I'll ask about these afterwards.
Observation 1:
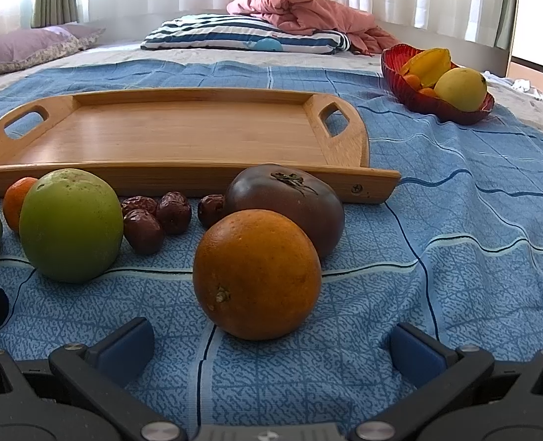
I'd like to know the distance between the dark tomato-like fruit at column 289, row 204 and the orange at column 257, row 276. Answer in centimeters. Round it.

6 cm

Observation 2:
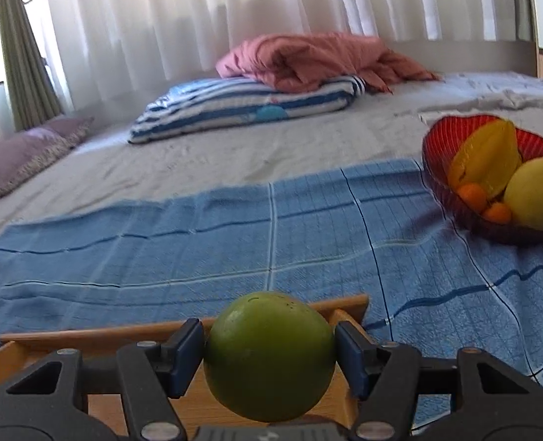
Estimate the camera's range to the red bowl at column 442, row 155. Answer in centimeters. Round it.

42 cm

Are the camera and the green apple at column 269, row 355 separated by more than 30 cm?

No

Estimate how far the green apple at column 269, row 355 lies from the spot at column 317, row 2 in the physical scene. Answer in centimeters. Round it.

156 cm

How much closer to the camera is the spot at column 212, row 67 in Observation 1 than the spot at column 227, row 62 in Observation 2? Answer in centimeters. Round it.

45 cm

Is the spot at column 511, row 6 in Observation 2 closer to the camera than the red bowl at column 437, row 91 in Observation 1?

No

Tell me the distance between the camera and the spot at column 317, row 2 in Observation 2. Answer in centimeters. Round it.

133 cm

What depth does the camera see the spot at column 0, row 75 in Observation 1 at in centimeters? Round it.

98 cm

